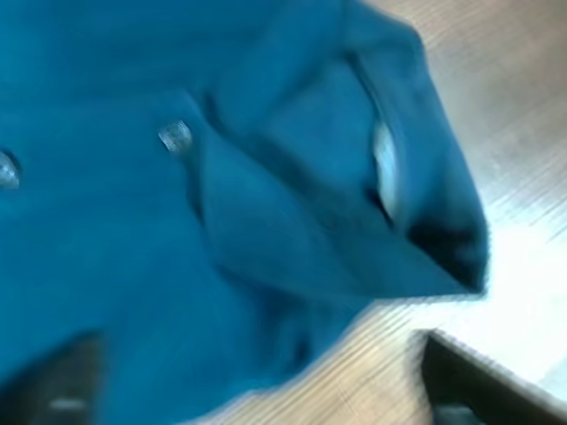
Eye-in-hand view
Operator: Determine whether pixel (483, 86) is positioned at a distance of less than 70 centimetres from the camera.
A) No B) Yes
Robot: B
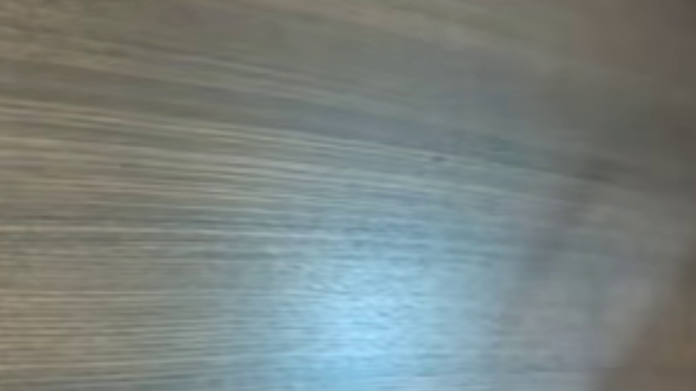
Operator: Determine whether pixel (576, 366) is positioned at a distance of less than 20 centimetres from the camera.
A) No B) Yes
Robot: A
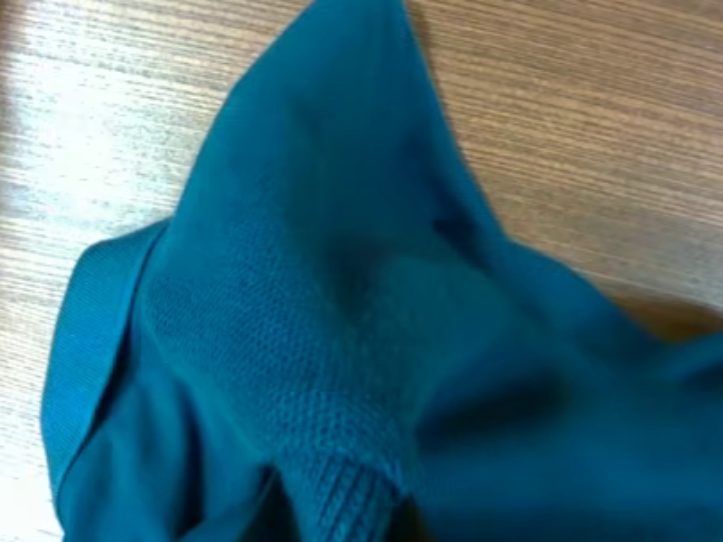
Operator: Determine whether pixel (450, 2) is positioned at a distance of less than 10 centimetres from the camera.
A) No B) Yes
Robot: A
